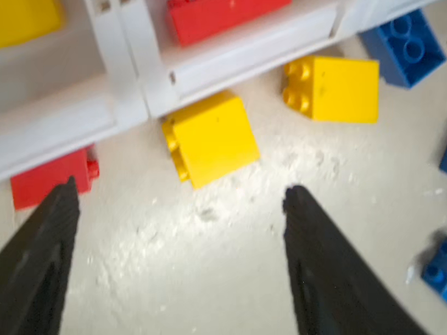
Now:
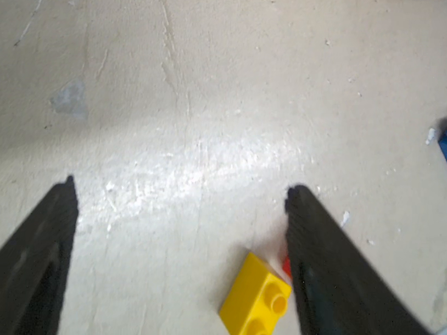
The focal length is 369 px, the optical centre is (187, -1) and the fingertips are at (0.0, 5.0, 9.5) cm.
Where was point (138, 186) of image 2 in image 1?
out of view
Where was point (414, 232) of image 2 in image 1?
out of view
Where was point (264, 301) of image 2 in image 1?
out of view
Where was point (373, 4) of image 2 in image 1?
[319, 167]
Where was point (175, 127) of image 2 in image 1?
out of view
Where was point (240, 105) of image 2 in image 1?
[192, 319]
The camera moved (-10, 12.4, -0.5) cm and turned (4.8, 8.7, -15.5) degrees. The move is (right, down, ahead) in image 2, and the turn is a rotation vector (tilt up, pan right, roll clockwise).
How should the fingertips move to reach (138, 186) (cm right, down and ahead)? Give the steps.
Same point in image 1: out of view, so can't triangulate
Estimated depth ≈ 17.2 cm
Right of the camera ≈ -2.3 cm
Down from the camera ≈ 8.2 cm
Offset = (right, down, depth) - fingertips = (-2.3, 8.2, 17.2) - (0.0, 5.0, 9.5) = (-2.3, 3.2, 7.7) cm
Is that point where the fingertips would close? no
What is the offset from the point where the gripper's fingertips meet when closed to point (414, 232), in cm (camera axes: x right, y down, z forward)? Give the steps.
Same point in image 1: out of view, so can't triangulate
Estimated depth ≈ 22.2 cm
Right of the camera ≈ 13.7 cm
Down from the camera ≈ 13.1 cm
Offset = (right, down, depth) - fingertips = (13.7, 13.1, 22.2) - (0.0, 5.0, 9.5) = (13.7, 8.1, 12.7) cm
Is that point where the fingertips would close? no
